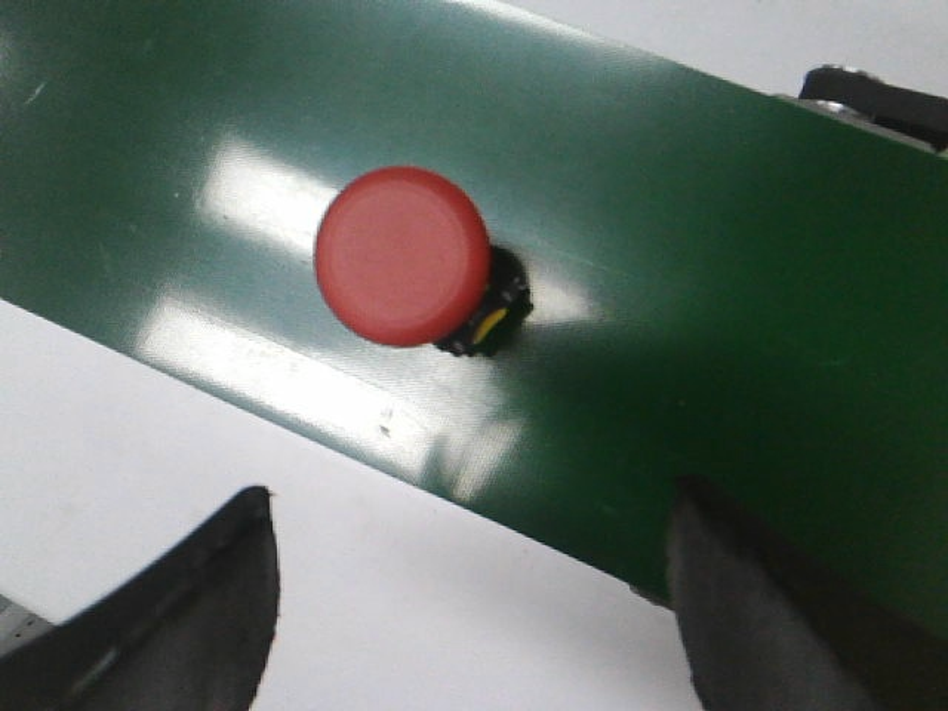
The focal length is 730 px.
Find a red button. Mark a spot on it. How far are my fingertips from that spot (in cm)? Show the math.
Where the fingertips would meet: at (487, 538), depth: about 11.7 cm
Red button: at (403, 245), depth: about 14.4 cm
Forward = object depth - fingertip depth = 14.4 - 11.7 = 2.7 cm
Right of the fingertips: about -1.6 cm
Down from the fingertips: about -5.0 cm
Total distance = sqrt(forward^2 + right^2 + down^2) = sqrt(2.7^2 + (-1.6)^2 + (-5.0)^2) = 5.9 cm
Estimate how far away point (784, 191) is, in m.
0.21
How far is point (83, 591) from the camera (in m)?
0.31
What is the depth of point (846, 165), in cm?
20.8
